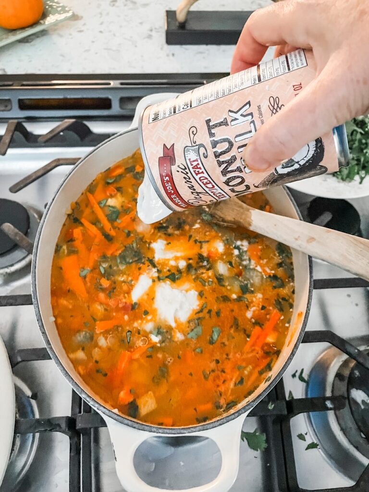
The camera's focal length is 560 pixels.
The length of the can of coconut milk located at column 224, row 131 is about 11.6 cm.
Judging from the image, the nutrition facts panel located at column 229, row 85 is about 9.5 cm long.
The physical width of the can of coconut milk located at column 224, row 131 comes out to 6.6 cm.
